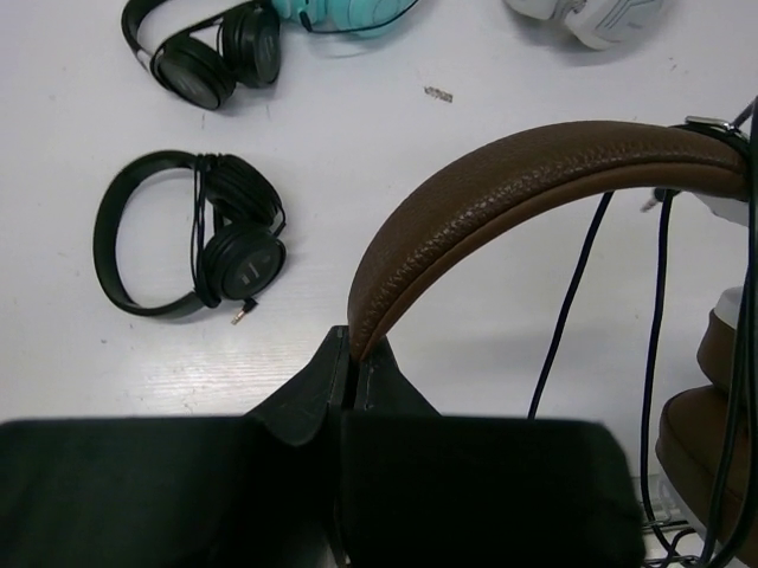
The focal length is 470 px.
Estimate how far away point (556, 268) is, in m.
0.432
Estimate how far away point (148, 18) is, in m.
0.480
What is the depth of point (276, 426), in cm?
7.2
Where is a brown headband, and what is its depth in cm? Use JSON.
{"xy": [534, 165], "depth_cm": 10.4}
